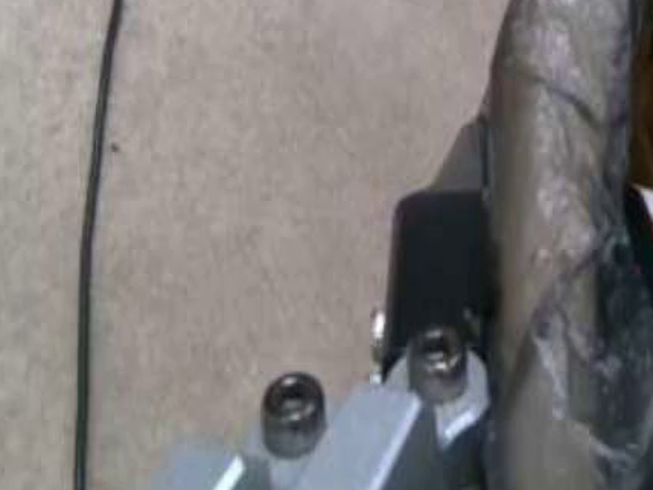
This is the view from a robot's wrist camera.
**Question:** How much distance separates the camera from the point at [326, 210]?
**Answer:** I'd estimate 46.1 centimeters.

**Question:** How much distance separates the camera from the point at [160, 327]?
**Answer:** I'd estimate 43.7 centimeters.

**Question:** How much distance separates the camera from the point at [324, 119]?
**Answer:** I'd estimate 48.5 centimeters.

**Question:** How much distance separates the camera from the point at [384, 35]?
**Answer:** I'd estimate 50.8 centimeters.

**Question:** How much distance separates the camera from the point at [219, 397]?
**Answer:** I'd estimate 42.2 centimeters.

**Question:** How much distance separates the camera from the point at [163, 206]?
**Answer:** I'd estimate 46.6 centimeters.

